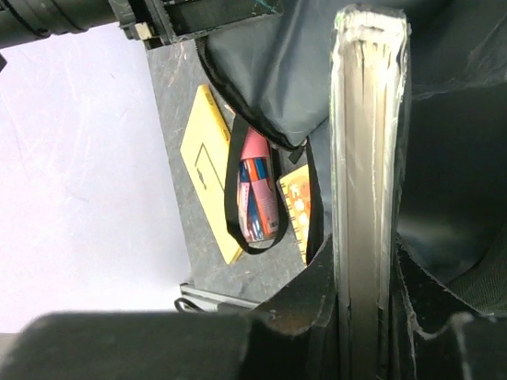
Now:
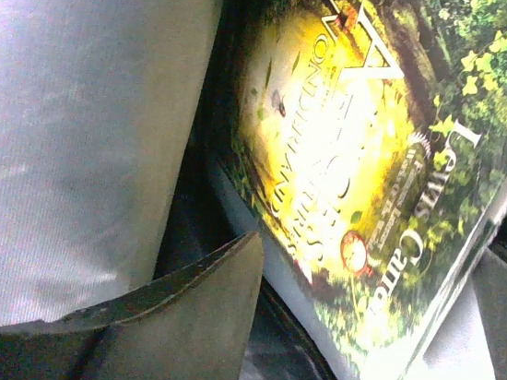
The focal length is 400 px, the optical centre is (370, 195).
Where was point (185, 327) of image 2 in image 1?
on the gripper
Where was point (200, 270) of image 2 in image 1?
on the gripper
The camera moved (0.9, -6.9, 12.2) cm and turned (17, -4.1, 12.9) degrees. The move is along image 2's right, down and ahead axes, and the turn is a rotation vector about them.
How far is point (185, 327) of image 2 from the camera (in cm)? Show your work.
Same point in image 1: it moves with the camera, so can't triangulate
Depth by eye ≈ 8.8 cm
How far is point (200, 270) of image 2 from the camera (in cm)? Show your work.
Same point in image 1: it moves with the camera, so can't triangulate
Depth by eye ≈ 10.4 cm
